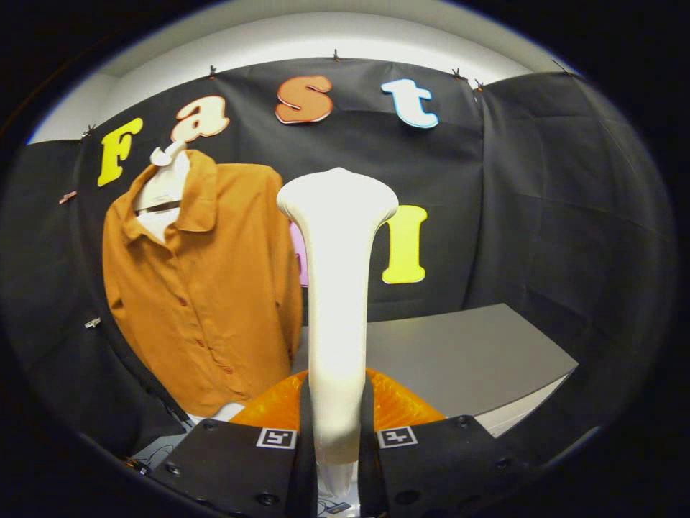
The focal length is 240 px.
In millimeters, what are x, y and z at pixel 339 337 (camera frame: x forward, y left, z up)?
(113, 3, -46)

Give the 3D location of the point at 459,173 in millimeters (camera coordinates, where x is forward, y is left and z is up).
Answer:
(740, -421, 366)

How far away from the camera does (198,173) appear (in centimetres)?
29.7

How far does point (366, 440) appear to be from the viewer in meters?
0.061

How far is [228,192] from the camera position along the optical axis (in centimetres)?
32.3

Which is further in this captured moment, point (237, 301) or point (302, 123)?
point (302, 123)

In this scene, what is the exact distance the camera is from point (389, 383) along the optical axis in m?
0.108

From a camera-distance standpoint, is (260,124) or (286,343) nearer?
(286,343)

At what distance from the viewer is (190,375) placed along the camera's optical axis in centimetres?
36.0

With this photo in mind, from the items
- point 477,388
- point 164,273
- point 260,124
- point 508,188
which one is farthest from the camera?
point 508,188

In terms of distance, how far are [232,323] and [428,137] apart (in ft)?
2.808

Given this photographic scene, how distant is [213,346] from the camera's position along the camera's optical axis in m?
0.354

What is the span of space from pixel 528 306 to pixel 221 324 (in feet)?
3.157

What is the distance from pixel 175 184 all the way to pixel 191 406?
559mm

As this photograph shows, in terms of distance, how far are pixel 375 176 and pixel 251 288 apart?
1.894 ft

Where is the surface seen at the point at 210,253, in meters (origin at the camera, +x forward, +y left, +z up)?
(0.330, 0.213, 0.012)

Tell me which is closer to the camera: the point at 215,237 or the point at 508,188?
the point at 215,237

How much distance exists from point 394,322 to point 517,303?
605mm

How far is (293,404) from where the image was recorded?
3.43 inches

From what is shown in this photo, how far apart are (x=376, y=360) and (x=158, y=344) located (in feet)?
1.445

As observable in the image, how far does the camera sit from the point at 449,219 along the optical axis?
31.07 inches

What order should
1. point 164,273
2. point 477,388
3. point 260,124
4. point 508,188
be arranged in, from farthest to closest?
point 508,188 → point 260,124 → point 164,273 → point 477,388

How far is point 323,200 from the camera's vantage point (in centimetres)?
13.3
